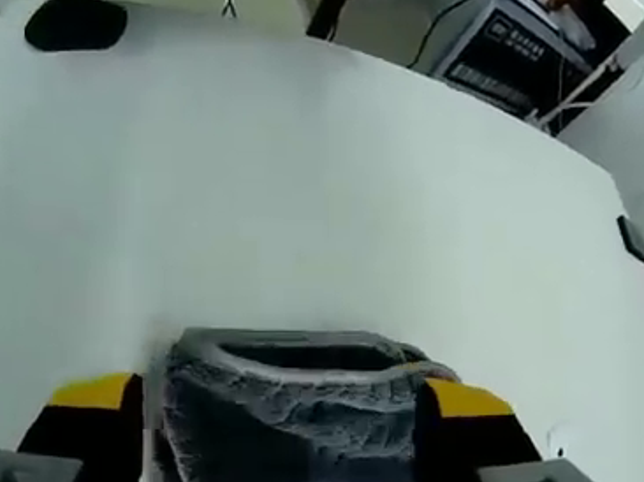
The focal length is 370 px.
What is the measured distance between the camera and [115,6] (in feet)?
0.832

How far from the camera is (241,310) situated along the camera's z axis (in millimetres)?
218

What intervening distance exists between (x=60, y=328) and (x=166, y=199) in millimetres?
108

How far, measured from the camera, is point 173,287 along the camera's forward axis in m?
0.205

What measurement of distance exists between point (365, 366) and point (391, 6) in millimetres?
1785

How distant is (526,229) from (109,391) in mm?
435

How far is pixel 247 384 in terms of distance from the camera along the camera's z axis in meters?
0.132

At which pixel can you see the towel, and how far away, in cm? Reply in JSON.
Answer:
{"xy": [287, 458], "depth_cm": 14.3}

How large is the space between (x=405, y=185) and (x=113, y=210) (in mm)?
243

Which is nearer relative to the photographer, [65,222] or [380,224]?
[65,222]

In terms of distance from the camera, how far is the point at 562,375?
1.060 ft

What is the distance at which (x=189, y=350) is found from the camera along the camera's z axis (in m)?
0.133

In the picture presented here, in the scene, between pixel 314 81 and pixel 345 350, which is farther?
pixel 314 81

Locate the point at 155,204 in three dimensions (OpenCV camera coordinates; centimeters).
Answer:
(-10.7, -2.2, 22.1)

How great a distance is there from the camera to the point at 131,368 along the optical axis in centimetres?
17.5

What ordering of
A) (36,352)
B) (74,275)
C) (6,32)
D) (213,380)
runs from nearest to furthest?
1. (213,380)
2. (36,352)
3. (74,275)
4. (6,32)

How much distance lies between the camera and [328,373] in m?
0.152

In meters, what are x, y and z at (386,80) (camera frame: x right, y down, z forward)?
(0.079, -0.186, 0.399)
